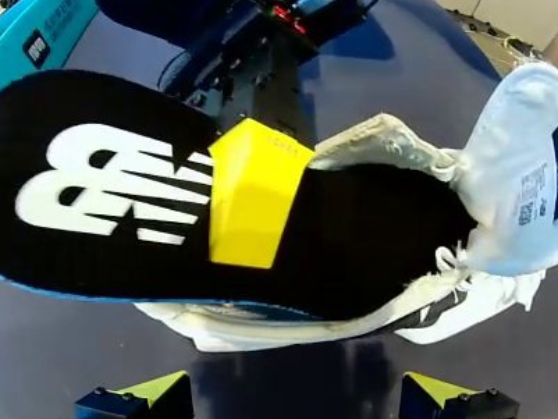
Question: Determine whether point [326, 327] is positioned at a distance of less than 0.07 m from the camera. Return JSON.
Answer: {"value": false}

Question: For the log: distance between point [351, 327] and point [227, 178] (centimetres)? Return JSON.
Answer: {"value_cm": 7.2}

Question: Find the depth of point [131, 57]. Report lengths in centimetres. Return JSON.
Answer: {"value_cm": 32.2}

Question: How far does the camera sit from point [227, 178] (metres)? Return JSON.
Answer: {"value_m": 0.078}

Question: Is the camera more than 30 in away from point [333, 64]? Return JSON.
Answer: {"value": false}

